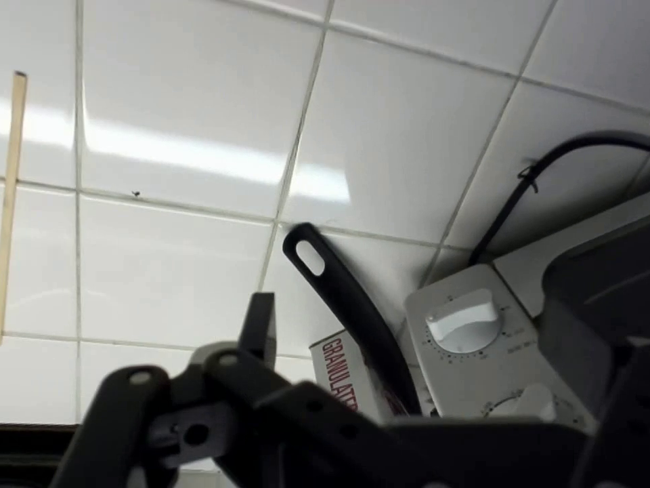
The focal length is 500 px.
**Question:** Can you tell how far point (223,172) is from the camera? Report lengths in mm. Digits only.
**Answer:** 285

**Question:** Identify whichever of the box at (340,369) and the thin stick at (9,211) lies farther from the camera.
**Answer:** box

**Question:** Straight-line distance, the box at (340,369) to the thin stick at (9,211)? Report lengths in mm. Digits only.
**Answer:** 227

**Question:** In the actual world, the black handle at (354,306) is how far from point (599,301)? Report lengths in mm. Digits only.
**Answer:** 146

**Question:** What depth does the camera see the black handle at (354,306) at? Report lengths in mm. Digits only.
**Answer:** 340

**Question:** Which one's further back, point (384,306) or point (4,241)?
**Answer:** point (384,306)

